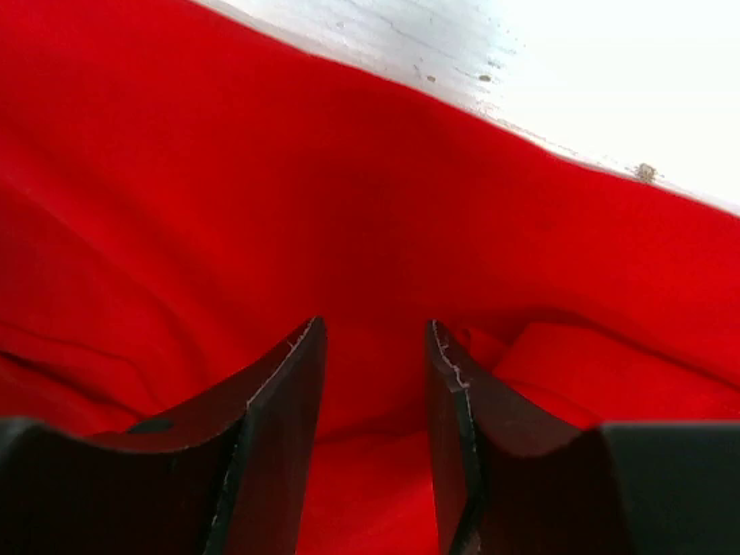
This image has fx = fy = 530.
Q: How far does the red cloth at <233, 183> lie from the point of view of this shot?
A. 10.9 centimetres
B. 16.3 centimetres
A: B. 16.3 centimetres
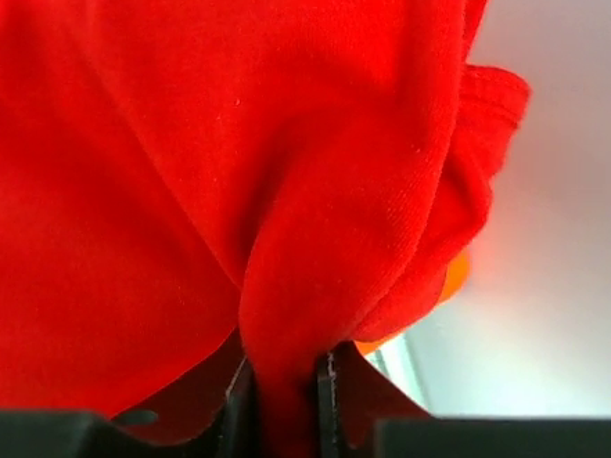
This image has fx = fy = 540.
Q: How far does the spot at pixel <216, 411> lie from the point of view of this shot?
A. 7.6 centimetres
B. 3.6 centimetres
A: A. 7.6 centimetres
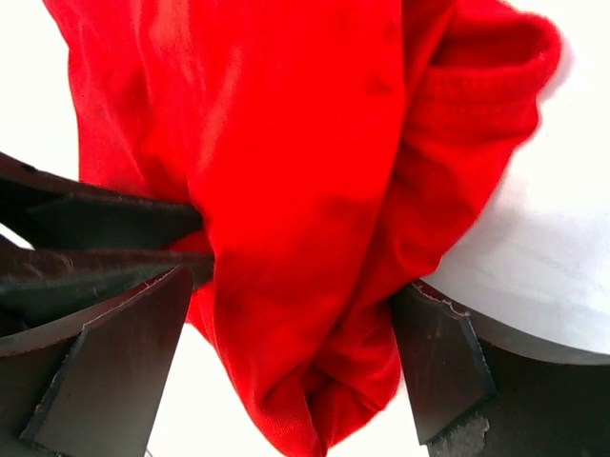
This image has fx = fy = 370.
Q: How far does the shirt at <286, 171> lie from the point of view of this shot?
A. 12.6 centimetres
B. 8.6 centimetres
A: A. 12.6 centimetres
